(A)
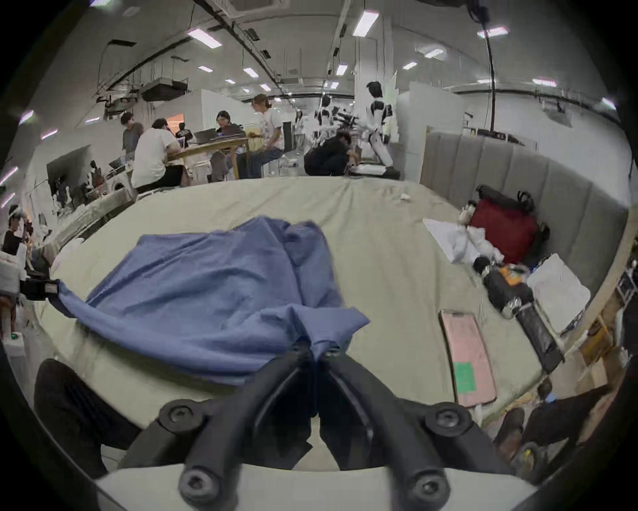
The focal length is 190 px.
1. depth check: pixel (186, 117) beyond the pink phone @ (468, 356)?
Yep.
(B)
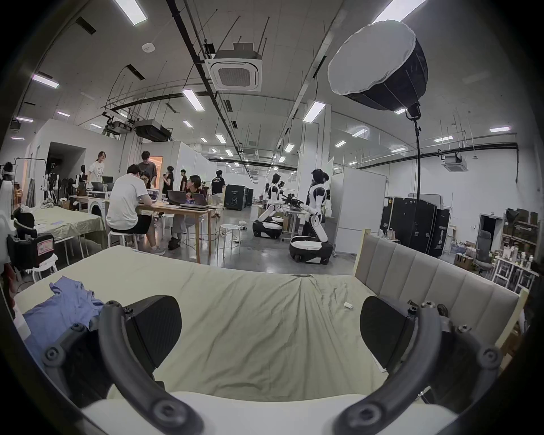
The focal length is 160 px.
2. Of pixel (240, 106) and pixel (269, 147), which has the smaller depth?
Pixel (240, 106).
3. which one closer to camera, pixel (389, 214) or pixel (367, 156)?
Pixel (389, 214).
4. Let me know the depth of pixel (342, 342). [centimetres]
47.1 cm.
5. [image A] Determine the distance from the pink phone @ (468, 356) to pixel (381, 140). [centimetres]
263.6 cm.
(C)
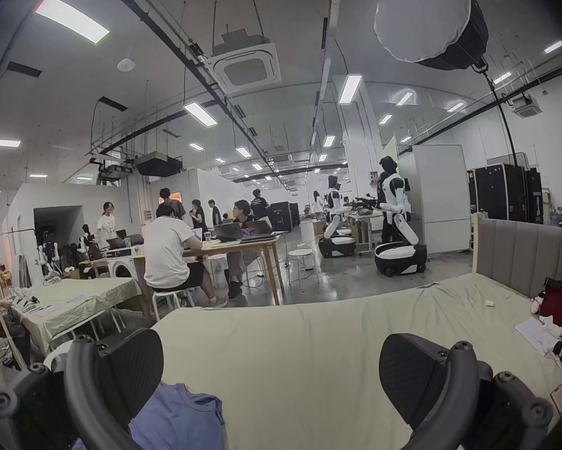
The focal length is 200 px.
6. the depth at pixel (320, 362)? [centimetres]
55.6 cm.
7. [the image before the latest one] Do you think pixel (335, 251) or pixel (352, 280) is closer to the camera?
Pixel (352, 280).
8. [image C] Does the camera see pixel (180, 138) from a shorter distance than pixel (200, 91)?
Nope.
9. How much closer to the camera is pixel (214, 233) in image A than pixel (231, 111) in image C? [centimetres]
425.8 cm.
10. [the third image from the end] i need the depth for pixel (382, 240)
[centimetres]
46.4 cm.
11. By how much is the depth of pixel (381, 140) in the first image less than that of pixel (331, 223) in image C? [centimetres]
160.0 cm.
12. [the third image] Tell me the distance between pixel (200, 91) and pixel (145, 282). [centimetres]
479.8 cm.
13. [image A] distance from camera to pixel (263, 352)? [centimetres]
15.8 cm.
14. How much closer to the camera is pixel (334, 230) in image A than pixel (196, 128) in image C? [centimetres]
607.4 cm.
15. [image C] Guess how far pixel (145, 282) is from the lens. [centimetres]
172.8 cm.
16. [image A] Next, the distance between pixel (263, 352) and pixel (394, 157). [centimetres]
364.6 cm.
